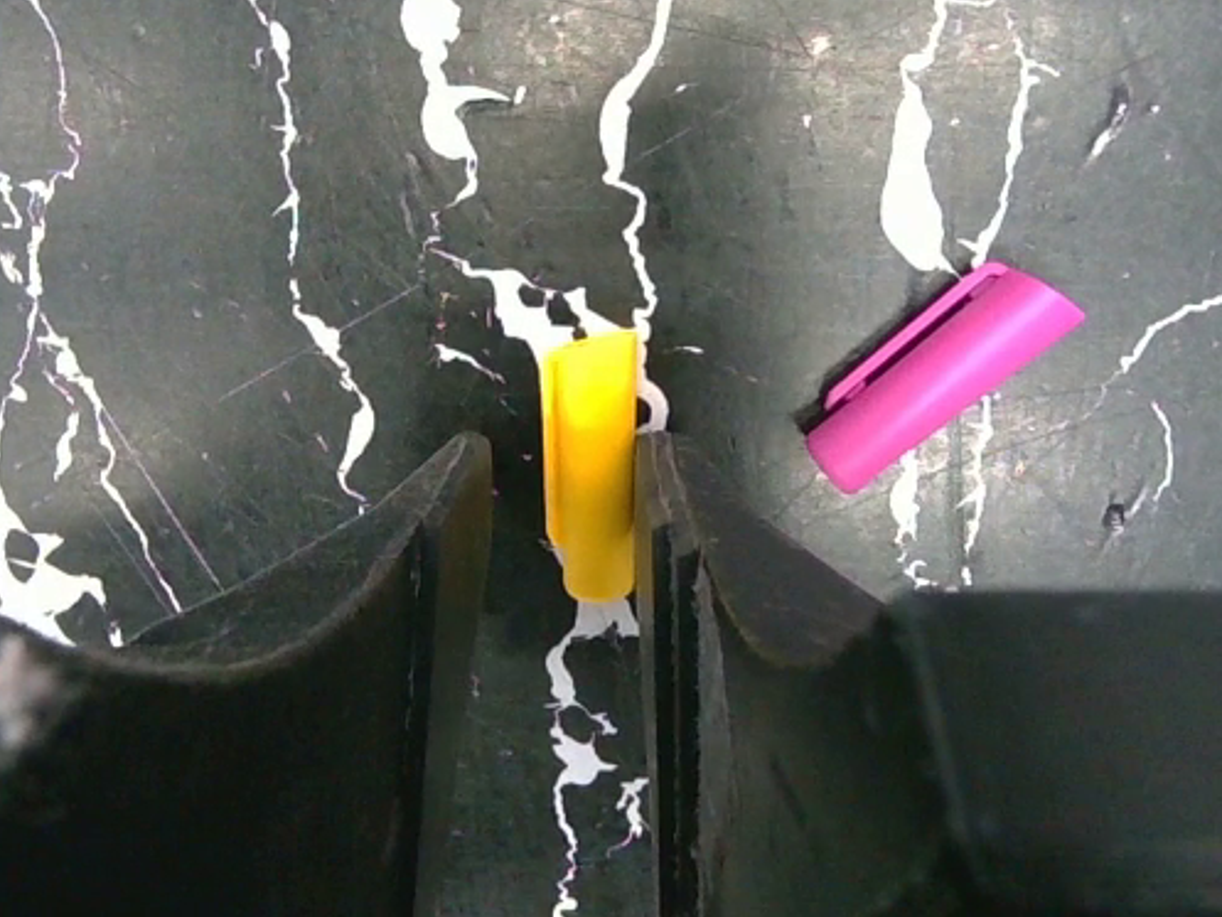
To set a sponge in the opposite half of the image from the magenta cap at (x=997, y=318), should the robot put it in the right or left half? Left.
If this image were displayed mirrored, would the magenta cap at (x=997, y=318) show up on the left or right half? Left.
